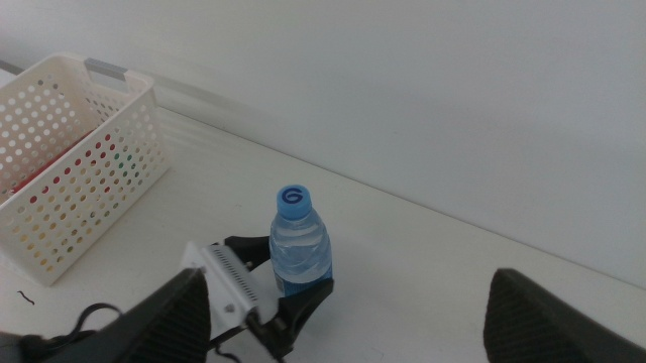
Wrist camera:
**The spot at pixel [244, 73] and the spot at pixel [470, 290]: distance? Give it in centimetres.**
40.0

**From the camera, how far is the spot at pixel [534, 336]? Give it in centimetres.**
9.4

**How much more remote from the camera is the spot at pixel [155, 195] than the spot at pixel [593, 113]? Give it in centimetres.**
23.7

